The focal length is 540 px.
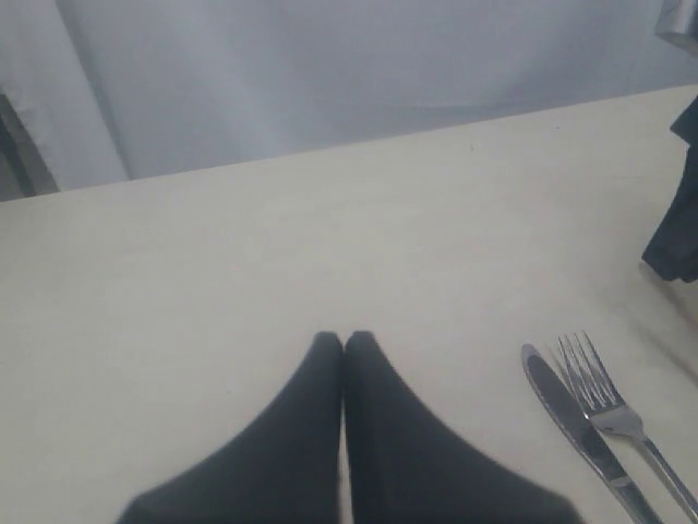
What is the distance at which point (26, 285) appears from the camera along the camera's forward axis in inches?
19.51

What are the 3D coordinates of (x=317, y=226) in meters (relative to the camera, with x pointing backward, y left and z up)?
(-0.523, 0.028, 0.011)

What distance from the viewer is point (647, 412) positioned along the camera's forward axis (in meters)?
0.312

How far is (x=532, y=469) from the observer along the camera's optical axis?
29.1 centimetres

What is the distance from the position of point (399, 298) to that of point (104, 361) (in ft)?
0.741

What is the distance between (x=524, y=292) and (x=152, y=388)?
278mm

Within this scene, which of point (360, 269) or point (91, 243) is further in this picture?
point (91, 243)

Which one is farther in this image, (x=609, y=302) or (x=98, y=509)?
(x=609, y=302)

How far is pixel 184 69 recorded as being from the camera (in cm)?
81.3

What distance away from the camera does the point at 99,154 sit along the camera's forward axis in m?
0.906

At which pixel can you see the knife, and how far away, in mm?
(573, 419), 312 mm

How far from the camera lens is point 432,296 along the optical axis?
417 millimetres

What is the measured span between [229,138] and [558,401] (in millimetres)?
685

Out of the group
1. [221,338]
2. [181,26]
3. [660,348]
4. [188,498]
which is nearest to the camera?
[188,498]

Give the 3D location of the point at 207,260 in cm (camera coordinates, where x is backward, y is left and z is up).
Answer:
(-49.5, 12.8, -2.1)

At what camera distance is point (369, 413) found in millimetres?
81

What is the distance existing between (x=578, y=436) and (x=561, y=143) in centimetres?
39.1

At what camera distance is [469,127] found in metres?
0.679
